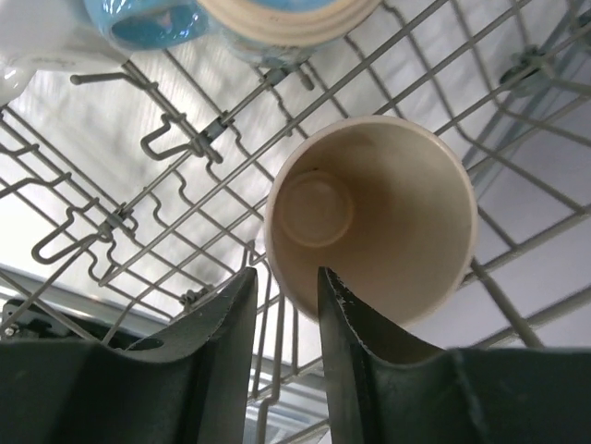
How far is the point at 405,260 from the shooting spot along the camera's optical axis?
173mm

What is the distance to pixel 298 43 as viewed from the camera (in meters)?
0.125

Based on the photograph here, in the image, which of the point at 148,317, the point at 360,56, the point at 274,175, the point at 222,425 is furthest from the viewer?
the point at 148,317

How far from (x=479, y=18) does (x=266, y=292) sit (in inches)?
11.11

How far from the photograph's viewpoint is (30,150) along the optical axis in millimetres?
275

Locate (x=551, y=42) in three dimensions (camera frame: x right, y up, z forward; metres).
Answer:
(0.181, 0.129, 0.253)

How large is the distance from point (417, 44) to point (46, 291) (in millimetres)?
429

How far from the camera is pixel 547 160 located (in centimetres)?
28.3

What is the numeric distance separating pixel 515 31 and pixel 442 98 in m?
0.063

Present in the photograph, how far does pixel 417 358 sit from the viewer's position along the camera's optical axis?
65 mm

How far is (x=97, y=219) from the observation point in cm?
33.6

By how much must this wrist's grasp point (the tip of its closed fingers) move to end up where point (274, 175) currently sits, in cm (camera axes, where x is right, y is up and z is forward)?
(-1.3, 6.1, 14.7)

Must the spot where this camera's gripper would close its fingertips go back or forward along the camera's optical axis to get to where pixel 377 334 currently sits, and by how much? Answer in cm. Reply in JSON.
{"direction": "back", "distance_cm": 6.7}

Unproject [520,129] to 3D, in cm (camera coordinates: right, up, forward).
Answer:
(18.1, 7.6, 28.8)

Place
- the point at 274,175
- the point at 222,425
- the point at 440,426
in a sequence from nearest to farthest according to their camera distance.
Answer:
the point at 440,426 → the point at 222,425 → the point at 274,175

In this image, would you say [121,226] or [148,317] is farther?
[148,317]

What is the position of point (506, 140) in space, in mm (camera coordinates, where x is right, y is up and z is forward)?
(172, 69, 293)

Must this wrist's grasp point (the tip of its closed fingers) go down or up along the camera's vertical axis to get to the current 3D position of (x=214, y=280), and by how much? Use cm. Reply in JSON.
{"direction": "down", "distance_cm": 3.7}

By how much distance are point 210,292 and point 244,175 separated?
0.462ft

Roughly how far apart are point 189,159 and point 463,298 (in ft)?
0.885

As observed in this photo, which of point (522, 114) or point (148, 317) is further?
point (148, 317)

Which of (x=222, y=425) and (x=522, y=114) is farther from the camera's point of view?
(x=522, y=114)

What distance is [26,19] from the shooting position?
13.7cm

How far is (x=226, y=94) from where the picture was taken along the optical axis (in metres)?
0.273

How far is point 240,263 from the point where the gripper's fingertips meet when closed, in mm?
212

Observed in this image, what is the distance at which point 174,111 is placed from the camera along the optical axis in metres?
0.269

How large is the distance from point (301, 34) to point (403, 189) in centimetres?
8.7
